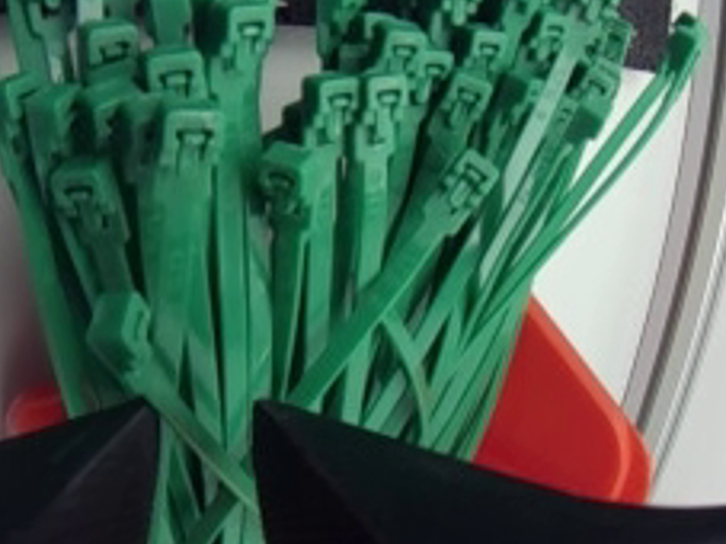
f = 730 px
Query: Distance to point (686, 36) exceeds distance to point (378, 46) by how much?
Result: about 2.6 centimeters
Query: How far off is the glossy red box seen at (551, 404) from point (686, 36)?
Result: about 10.4 centimeters
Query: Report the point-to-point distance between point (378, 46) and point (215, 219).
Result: about 3.9 centimeters
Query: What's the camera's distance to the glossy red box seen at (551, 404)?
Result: about 19.8 centimeters
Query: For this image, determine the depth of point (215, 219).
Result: about 11.3 centimeters
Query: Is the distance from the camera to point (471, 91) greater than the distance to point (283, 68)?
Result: nope
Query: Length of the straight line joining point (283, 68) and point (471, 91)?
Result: about 8.7 centimeters
